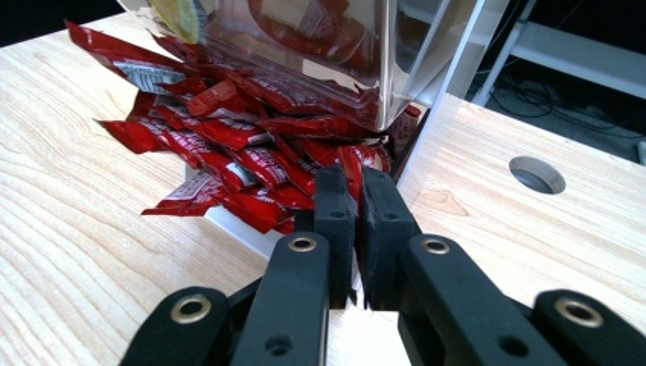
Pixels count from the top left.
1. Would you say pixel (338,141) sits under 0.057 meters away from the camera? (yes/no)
no
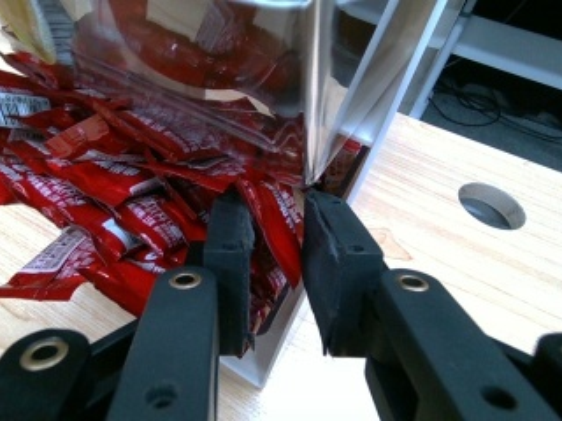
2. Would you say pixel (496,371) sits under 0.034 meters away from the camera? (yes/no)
no
